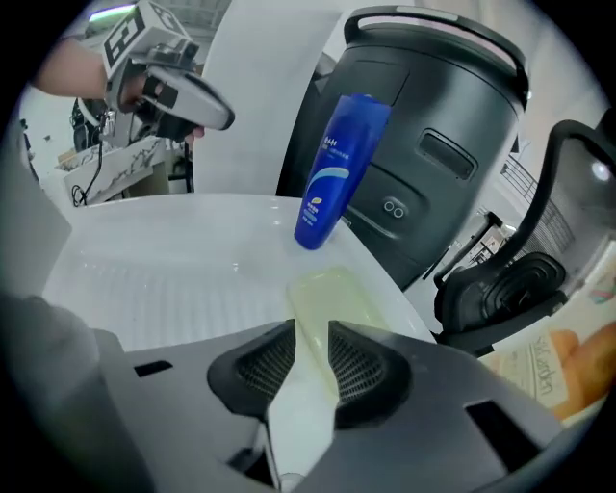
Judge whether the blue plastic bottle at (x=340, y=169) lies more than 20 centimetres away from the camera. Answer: No.
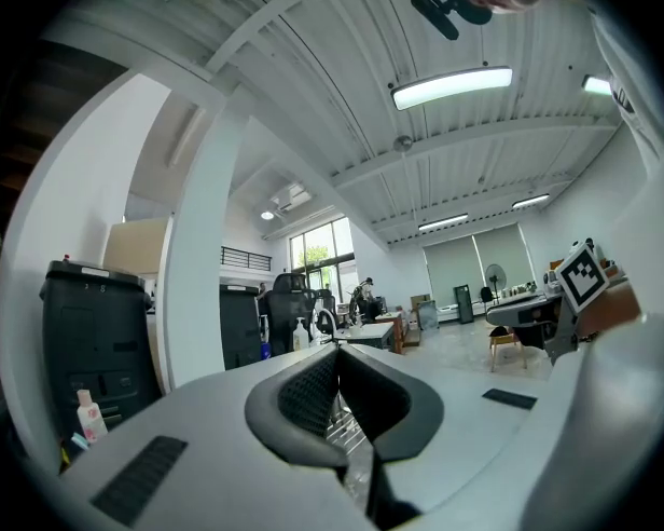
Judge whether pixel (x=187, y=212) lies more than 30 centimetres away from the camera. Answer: Yes.
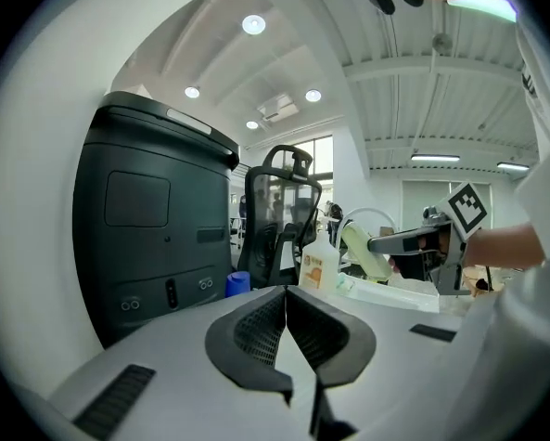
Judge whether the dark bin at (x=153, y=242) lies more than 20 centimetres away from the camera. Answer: Yes.
